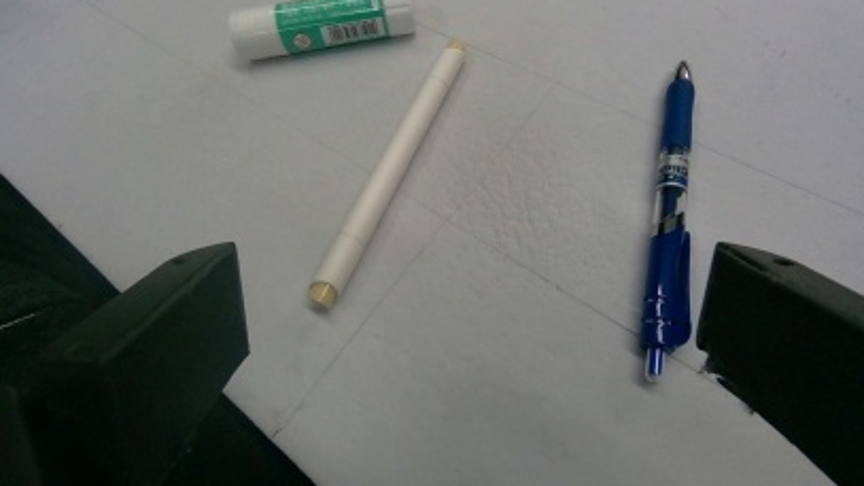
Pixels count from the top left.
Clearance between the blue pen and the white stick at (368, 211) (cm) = 10
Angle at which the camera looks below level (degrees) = 64
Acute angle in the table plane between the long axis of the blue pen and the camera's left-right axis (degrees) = 74
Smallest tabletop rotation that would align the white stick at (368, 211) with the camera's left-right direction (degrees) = 67
